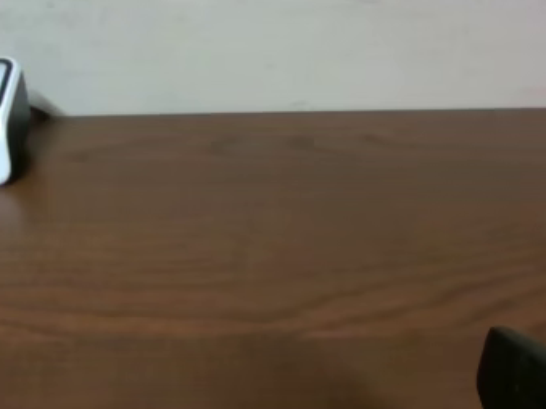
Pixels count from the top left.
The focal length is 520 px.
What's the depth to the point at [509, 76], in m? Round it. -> around 0.64m
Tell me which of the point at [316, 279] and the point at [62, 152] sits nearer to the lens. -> the point at [316, 279]
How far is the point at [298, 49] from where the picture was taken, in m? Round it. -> around 0.59m
